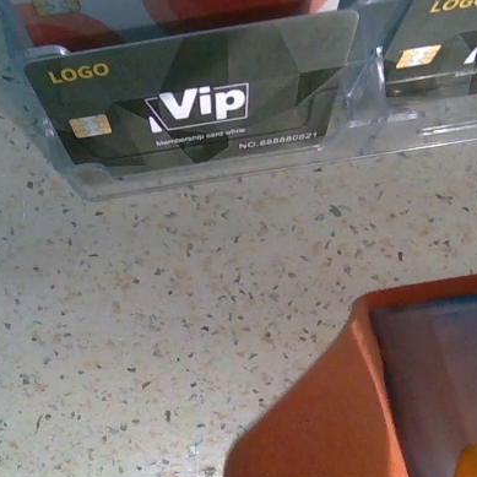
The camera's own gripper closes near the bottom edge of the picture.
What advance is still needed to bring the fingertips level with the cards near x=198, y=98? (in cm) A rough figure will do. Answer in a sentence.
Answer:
In the gripper's forward direction, the gap from the tips to the cards near x=198, y=98 measures 8 cm.
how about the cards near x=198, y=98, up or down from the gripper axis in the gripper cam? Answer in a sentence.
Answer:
To point straight at the cards near x=198, y=98, the robot's hand shifts in its camera picture up.
